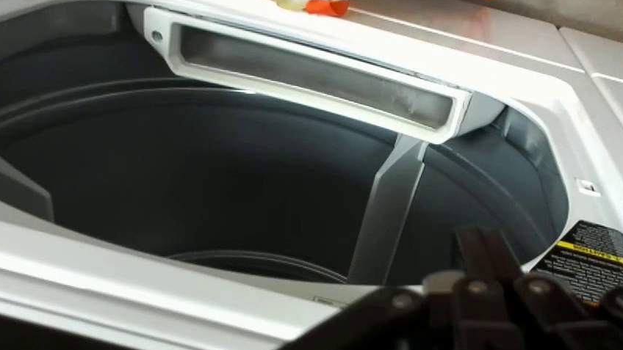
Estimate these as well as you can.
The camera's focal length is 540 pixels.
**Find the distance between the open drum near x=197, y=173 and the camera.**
0.846 meters.

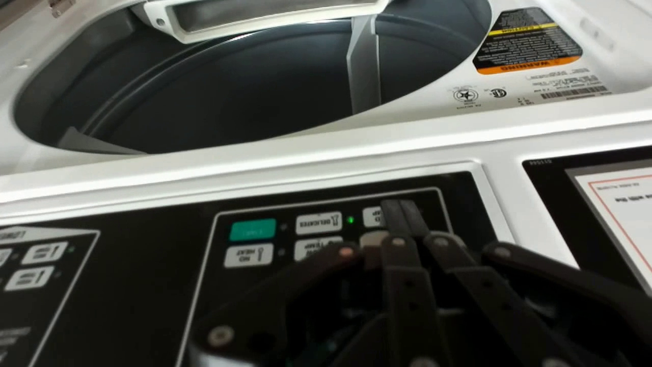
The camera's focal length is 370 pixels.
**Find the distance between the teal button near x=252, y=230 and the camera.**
0.193 meters.

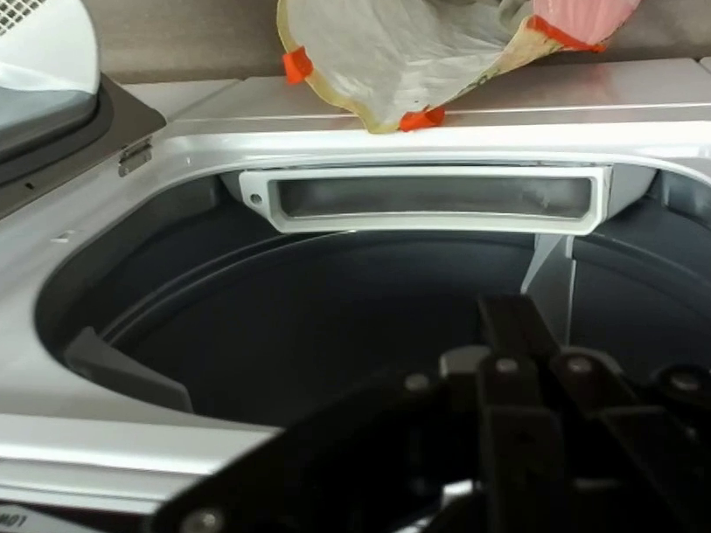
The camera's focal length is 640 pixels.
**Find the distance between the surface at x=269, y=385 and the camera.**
0.864 meters.

